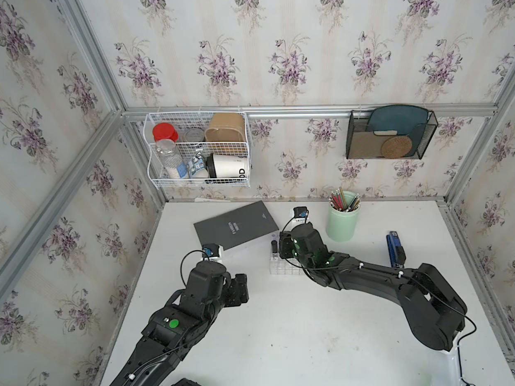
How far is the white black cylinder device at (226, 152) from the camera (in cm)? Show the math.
Edge pixels: (211, 152), (242, 153)
Actual span ≈ 9.7 cm
Span in pixels = √((242 - 211)² + (153 - 152)²) = 31 px
Focal length ≈ 300 px
Distance = focal length × actual span / span in pixels = 300 × 9.7 / 31 = 93.9 cm
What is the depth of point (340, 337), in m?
0.874
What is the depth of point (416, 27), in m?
0.820
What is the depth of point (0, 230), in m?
0.588
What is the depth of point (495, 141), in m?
1.016
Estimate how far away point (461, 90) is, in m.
0.943
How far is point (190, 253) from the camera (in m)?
0.612
